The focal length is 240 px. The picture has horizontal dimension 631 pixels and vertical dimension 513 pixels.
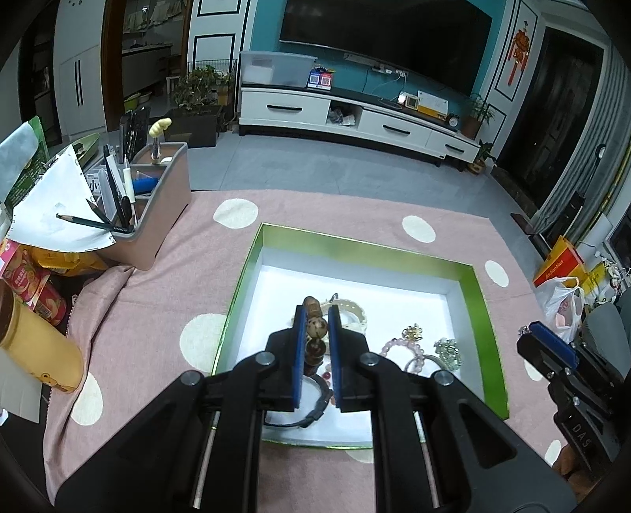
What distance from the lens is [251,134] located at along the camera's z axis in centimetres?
158.0

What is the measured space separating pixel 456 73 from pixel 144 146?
2.268 meters

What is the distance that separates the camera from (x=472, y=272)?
27.0 centimetres

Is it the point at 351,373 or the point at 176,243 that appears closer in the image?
the point at 351,373

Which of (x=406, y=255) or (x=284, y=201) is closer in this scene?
(x=406, y=255)

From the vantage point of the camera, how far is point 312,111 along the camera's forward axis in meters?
1.450

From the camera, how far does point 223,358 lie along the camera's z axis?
0.543 ft

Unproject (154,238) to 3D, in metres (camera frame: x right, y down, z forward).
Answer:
(-0.212, -0.015, 0.268)

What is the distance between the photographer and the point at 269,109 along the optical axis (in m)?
1.402

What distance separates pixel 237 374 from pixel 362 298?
243 mm

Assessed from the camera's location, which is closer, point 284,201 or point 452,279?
point 452,279

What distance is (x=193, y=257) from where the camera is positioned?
291 mm

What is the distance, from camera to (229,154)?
4.409 ft

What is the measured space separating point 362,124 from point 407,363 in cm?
168.0

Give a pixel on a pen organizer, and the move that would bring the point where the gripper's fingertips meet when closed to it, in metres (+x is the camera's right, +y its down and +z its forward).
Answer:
(157, 205), offset (-0.202, -0.091, 0.130)

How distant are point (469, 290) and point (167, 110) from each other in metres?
2.849

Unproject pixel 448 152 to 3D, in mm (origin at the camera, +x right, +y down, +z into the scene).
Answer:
(1143, -834, 1743)

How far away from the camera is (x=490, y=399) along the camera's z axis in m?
0.170
